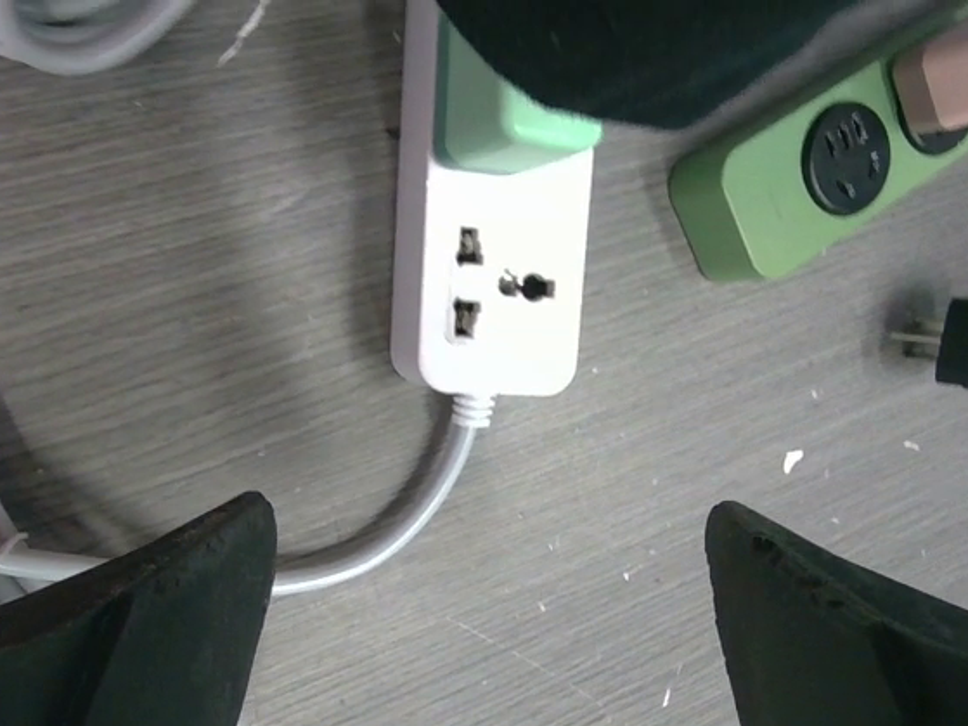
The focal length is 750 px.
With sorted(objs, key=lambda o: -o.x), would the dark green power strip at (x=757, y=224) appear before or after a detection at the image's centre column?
Before.

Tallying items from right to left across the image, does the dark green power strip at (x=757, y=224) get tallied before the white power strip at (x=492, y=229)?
Yes.

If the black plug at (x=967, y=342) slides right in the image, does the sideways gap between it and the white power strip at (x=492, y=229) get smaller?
No.

